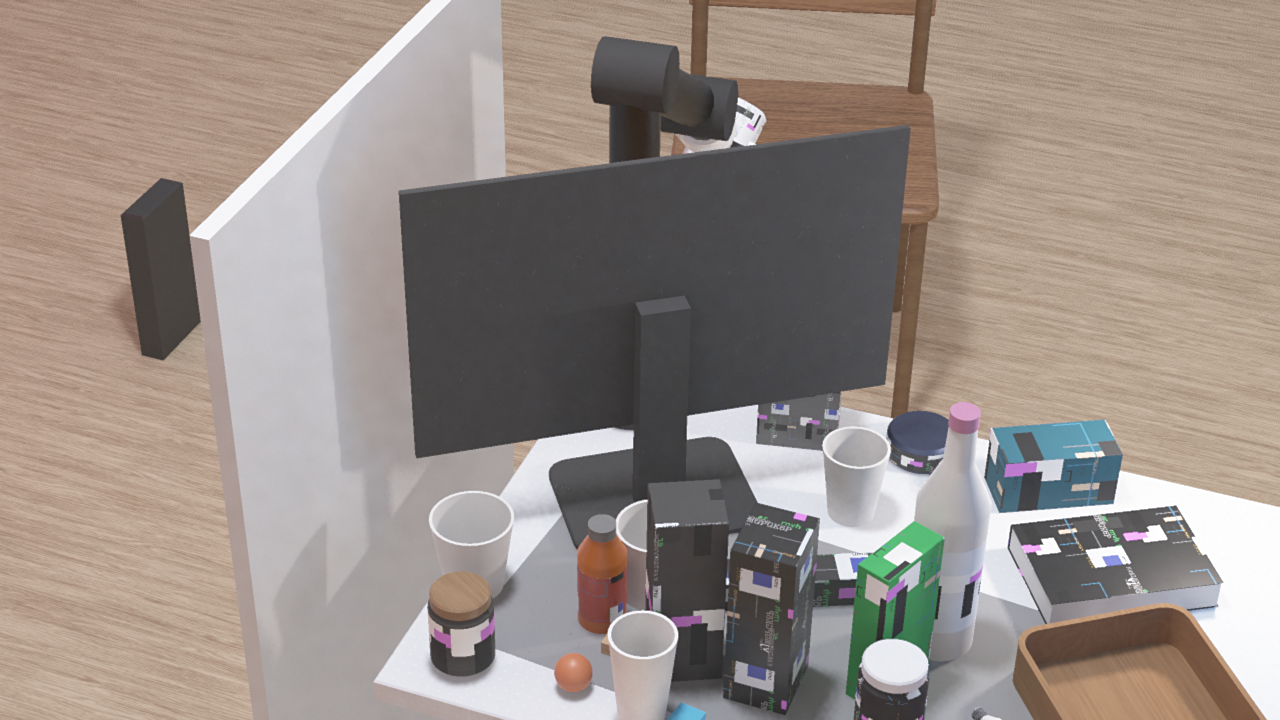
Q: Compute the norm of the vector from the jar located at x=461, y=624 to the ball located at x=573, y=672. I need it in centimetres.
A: approx. 12 cm
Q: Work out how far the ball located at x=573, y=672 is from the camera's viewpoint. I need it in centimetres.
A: approx. 217 cm
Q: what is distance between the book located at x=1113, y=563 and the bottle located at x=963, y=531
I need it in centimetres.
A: approx. 27 cm
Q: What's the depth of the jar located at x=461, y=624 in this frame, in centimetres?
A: approx. 216 cm
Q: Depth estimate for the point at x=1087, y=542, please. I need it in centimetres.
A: approx. 234 cm
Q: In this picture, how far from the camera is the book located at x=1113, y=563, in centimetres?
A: approx. 232 cm
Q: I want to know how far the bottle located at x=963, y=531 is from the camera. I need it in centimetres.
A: approx. 214 cm
